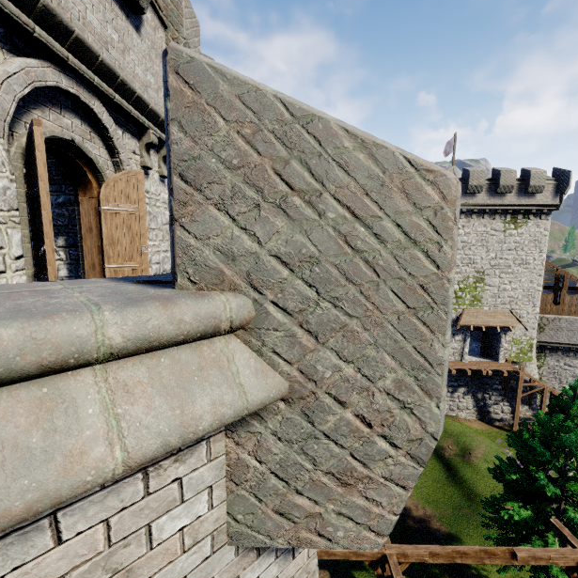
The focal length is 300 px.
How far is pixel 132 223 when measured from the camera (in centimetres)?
626

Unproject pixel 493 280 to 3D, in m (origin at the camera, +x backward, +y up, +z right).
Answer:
(-27.48, 0.81, 18.65)

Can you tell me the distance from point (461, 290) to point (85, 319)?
3140 cm

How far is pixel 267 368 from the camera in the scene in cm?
133

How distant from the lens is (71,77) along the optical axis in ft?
15.6

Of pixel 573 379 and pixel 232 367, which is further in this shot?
pixel 573 379

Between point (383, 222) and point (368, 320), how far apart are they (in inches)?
16.7

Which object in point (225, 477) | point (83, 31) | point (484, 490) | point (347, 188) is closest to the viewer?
point (347, 188)

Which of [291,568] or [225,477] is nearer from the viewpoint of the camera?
[225,477]

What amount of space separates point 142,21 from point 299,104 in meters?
8.06

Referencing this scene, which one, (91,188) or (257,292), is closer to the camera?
(257,292)

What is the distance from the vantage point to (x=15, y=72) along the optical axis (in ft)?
12.4

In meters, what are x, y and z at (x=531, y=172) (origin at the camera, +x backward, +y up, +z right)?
(-25.11, 9.76, 20.22)

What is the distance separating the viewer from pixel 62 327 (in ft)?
2.78

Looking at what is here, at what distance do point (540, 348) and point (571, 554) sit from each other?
89.3 ft

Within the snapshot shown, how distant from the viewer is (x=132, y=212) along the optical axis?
622 cm

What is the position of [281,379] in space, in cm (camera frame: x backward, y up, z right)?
(-135, -40, -3)

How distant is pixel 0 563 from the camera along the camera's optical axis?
2.89ft

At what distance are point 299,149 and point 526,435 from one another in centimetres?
1758

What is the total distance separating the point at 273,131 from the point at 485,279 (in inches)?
1252

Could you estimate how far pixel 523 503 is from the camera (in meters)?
12.8

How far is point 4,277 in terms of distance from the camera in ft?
11.7

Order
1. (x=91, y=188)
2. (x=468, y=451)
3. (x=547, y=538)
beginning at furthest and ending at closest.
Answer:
1. (x=468, y=451)
2. (x=547, y=538)
3. (x=91, y=188)
